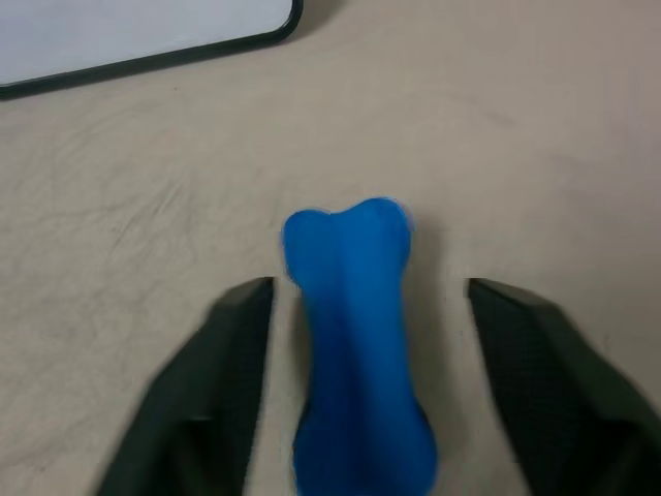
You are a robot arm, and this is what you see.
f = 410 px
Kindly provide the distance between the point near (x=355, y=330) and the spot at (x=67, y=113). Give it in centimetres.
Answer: 13.8 centimeters
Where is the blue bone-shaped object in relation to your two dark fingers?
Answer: It is in the gap between them, on the beige surface.
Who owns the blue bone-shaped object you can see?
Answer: Can't tell from the photo.
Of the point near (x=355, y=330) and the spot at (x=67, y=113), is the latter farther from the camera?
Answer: Yes
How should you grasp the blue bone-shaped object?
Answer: Close gently on its narrower middle so that the wider ends help stop it slipping.
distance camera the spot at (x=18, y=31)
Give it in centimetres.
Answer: 13.6 centimeters
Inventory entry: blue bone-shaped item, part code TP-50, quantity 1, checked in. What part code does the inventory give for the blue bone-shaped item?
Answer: The inventory gives its part code as TP-50.
